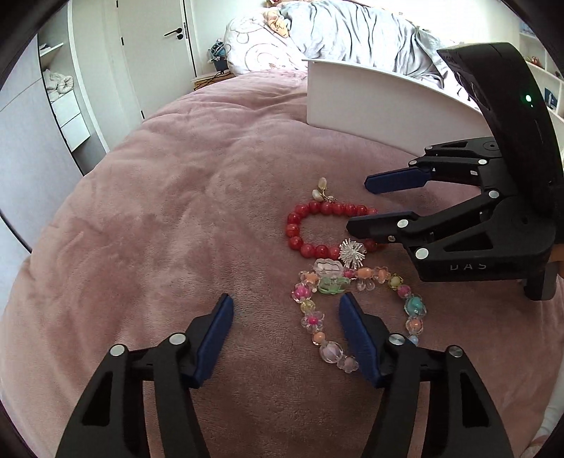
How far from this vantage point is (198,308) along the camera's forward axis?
0.110 metres

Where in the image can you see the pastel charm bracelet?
[333, 286]

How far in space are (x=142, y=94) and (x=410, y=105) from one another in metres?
2.414

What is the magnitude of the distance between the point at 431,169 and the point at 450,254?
88mm

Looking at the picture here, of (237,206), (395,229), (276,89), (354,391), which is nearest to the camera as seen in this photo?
(354,391)

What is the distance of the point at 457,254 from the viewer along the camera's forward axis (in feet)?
0.246

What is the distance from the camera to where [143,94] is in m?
1.436

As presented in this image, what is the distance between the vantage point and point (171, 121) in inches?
9.54

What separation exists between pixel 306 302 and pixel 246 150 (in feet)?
0.562

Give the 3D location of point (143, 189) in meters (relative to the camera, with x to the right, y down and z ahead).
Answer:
(-0.137, -0.052, 0.174)

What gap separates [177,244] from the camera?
0.142 meters

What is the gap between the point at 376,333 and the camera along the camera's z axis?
0.078 meters

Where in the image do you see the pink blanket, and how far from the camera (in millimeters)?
(169, 211), 160 millimeters

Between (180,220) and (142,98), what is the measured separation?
2.387 metres

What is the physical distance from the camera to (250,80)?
0.417m

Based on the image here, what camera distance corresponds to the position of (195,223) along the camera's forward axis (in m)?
0.151

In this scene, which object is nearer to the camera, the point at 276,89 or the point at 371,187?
the point at 371,187

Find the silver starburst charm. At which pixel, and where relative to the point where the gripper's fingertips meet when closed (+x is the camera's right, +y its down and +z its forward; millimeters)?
[352, 250], offset (45, -30, 6)

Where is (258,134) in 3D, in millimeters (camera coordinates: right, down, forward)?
(-31, -131, 236)

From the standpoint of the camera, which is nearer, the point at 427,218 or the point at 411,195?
the point at 427,218
